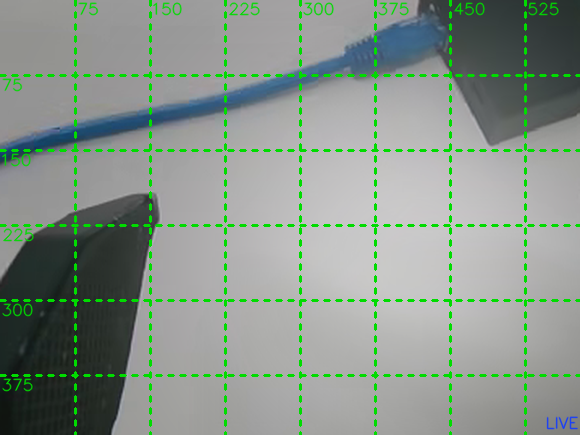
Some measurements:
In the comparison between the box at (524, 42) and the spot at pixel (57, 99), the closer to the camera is the box at (524, 42).
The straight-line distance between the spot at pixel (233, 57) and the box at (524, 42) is 88 millimetres.
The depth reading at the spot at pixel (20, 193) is 197 millimetres.
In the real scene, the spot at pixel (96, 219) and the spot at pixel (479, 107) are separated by 125 millimetres, point to point.
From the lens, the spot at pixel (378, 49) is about 183 millimetres away.
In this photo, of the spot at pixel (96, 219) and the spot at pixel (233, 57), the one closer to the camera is the spot at pixel (96, 219).
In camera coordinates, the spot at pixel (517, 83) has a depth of 168 millimetres.
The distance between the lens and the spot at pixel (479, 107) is 177 millimetres.
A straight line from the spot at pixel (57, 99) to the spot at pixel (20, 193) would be 33 millimetres long.
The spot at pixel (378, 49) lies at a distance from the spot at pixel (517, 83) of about 41 millimetres.
